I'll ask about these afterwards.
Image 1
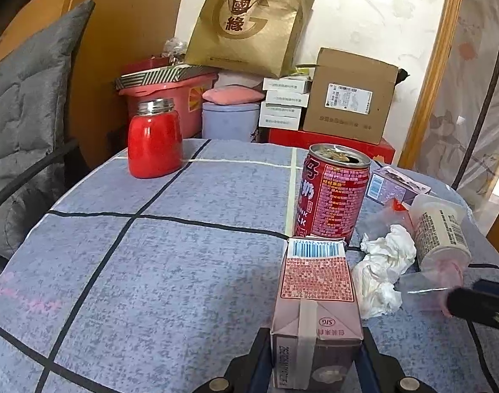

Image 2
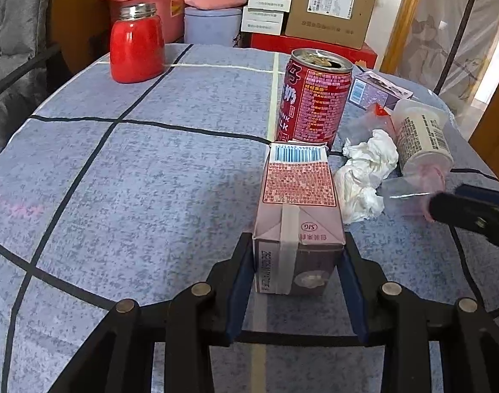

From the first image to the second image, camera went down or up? down
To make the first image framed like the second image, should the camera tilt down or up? down
